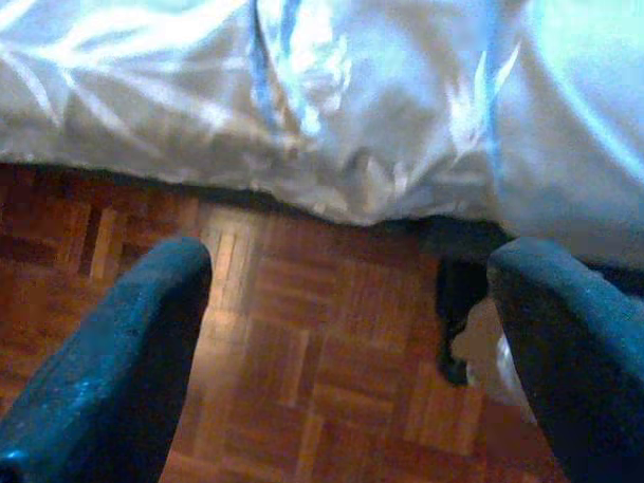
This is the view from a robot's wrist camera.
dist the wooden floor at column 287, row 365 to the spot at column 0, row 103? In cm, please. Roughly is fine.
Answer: ~53 cm.
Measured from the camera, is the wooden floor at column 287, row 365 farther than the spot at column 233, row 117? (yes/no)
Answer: Yes.
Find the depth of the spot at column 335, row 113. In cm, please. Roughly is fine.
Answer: ~21 cm.
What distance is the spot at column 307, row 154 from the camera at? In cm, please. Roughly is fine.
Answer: ~24 cm.
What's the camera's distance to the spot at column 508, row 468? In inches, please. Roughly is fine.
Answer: ~25 in.
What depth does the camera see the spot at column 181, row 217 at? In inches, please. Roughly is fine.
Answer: ~28 in.
